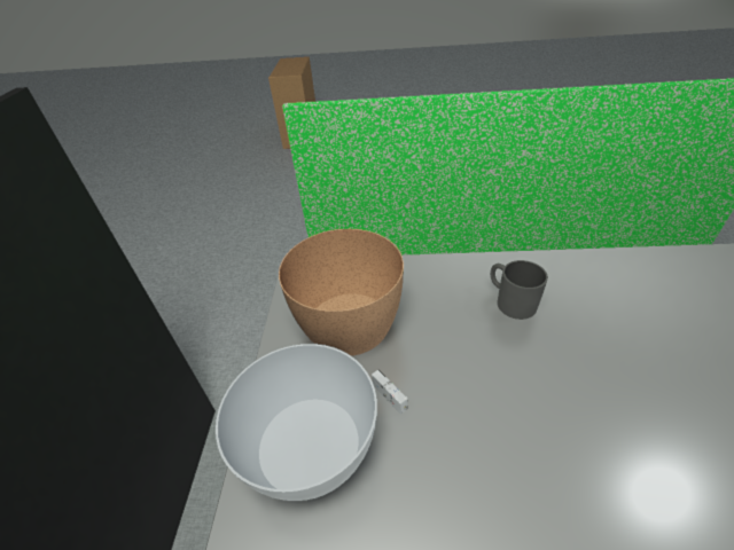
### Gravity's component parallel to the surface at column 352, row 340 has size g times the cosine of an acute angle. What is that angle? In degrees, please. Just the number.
12

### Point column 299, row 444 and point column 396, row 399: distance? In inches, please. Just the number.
6.0

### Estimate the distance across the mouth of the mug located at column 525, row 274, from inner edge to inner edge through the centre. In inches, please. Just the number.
2.7

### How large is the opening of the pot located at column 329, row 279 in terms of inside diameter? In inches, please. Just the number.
7.8

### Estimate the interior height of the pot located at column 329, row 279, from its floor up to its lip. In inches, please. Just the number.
5.4

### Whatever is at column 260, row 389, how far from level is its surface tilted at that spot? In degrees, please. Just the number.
74

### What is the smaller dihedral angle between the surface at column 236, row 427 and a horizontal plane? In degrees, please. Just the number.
74

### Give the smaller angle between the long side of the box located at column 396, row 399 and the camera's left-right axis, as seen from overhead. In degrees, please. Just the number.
52

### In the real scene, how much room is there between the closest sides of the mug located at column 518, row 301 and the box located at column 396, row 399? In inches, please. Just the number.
10.2

